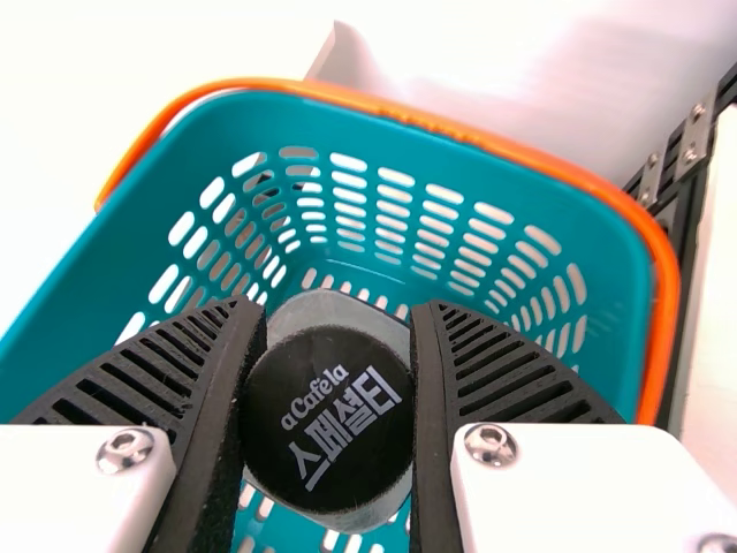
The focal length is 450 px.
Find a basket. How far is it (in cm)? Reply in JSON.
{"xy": [285, 189], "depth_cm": 33.5}
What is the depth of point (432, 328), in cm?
10.8
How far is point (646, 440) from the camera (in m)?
0.067
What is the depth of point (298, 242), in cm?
39.7
